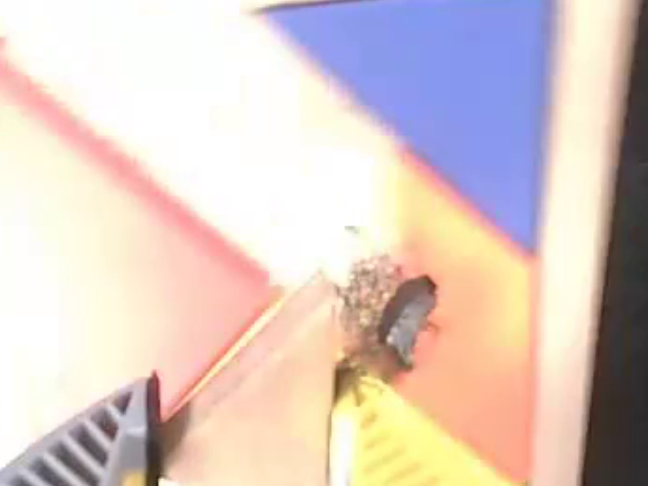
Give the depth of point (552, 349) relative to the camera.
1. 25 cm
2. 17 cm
2.
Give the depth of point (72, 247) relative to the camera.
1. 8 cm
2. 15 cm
2.
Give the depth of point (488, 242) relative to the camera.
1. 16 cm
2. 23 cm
1.
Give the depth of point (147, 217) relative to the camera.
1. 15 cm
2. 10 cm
1.
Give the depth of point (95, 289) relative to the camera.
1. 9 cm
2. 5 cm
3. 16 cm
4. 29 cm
3.
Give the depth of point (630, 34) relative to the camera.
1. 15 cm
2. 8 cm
1.
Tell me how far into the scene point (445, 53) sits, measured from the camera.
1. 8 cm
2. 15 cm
2.
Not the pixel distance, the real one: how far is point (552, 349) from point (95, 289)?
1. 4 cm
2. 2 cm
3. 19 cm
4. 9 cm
4.
